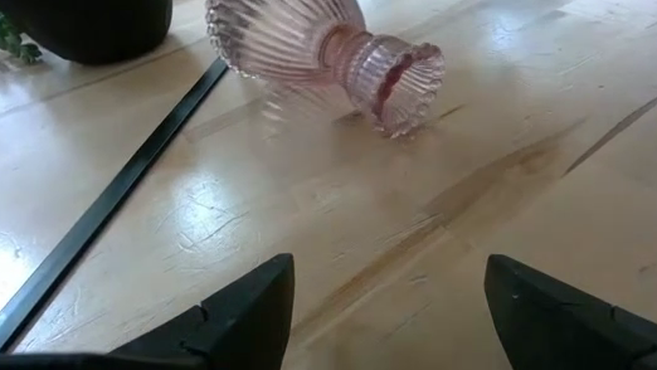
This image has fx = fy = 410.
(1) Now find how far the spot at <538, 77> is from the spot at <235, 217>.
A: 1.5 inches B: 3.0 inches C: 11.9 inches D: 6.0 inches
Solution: D: 6.0 inches
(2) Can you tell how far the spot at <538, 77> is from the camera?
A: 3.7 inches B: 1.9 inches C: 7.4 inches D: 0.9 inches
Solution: C: 7.4 inches
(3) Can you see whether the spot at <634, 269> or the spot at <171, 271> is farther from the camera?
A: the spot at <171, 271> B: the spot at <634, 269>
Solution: A: the spot at <171, 271>
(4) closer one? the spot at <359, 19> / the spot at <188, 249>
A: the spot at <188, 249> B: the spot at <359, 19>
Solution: A: the spot at <188, 249>
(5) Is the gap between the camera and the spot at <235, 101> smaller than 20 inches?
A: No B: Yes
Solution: B: Yes
